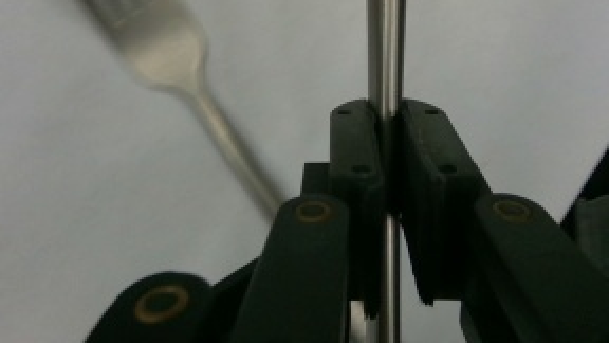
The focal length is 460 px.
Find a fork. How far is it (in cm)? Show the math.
Pixel: (151, 30)
Endpoints: (127, 61), (189, 13)
Apparent size = √((189 - 127)² + (61 - 13)²) = 78 px
Physical size ≈ 2.3 cm
Depth = focal length · physical size / apparent size = 460 · 2.3 / 78 = 13.6 cm
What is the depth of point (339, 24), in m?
0.149
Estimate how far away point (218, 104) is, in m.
0.141
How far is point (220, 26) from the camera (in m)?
0.142
